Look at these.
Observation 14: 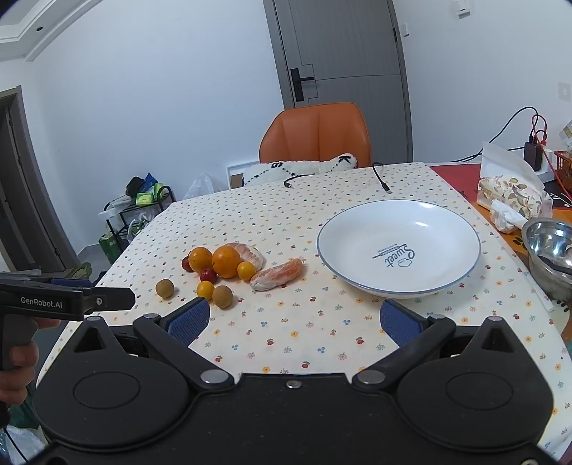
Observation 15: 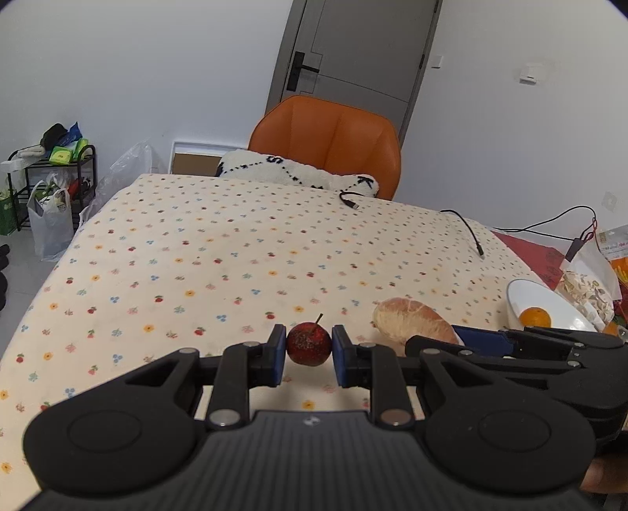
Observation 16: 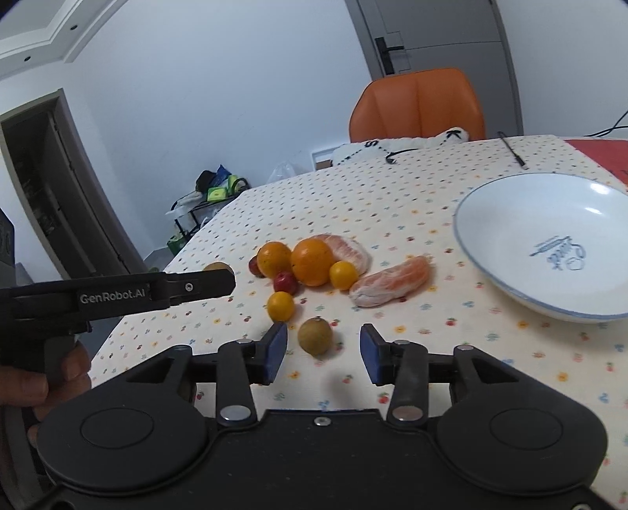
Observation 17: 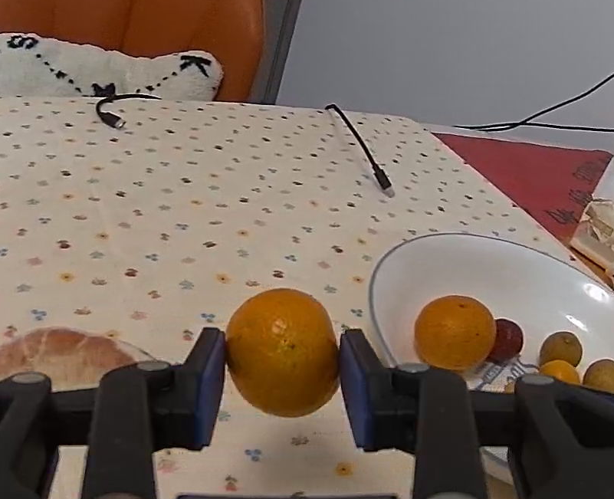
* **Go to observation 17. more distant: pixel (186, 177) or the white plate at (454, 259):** pixel (186, 177)
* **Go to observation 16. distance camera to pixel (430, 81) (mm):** 792
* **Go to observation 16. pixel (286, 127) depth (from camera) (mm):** 1730
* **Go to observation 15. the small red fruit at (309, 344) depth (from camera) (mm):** 143
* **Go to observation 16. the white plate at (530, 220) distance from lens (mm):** 234
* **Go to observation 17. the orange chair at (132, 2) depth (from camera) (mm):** 857
